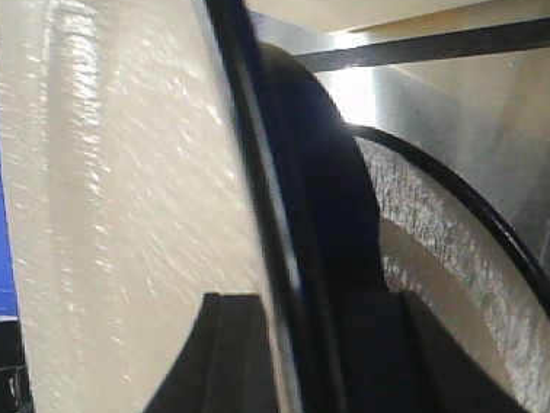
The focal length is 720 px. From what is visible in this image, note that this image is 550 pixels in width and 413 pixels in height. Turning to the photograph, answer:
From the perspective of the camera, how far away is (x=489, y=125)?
0.333m

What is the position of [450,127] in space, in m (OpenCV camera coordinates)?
(0.087, -0.039, 0.352)

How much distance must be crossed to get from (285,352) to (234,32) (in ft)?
0.135

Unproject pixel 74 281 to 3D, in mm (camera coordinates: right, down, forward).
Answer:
(-63, 23, 233)

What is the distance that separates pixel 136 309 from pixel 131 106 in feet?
0.189

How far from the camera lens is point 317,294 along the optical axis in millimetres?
89

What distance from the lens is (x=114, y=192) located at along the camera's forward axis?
21.0cm

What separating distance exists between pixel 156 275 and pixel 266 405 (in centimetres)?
11.6

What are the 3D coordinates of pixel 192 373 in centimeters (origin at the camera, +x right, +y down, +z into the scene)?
(-1.0, 2.0, 9.1)

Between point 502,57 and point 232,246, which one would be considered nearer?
point 232,246

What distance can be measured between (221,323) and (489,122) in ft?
0.860

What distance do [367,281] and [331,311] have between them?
0.092 feet

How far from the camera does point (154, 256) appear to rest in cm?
19.6

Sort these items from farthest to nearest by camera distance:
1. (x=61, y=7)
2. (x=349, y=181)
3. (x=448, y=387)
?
(x=61, y=7), (x=349, y=181), (x=448, y=387)

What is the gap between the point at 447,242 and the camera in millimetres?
244

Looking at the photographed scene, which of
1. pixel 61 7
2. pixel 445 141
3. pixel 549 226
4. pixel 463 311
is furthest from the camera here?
pixel 445 141

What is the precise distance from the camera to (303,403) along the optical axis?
0.278ft

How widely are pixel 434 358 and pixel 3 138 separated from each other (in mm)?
194

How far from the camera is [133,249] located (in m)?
0.206

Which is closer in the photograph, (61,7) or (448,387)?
(448,387)

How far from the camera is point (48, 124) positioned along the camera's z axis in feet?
0.731

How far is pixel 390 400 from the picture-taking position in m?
0.086

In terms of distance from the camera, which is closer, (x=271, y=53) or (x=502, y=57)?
(x=271, y=53)
